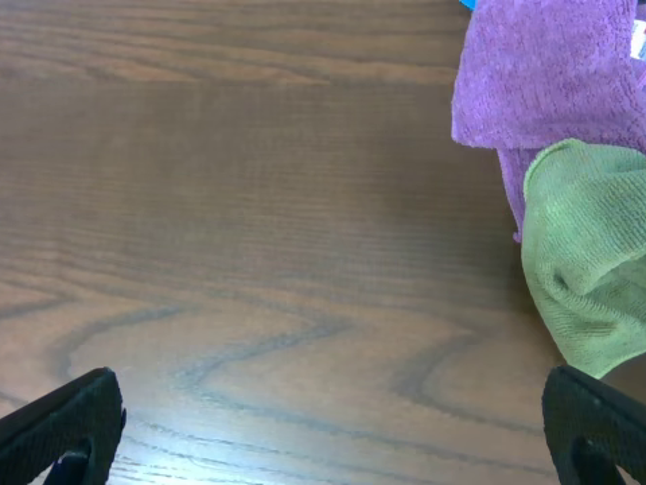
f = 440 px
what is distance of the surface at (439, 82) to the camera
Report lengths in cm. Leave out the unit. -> 32.2
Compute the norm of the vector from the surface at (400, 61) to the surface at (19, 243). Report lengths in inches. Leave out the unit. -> 12.5
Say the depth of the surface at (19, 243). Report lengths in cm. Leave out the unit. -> 32.6
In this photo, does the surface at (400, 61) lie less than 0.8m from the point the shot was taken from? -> Yes.
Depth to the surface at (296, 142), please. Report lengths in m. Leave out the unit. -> 0.322
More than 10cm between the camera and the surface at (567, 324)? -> Yes.
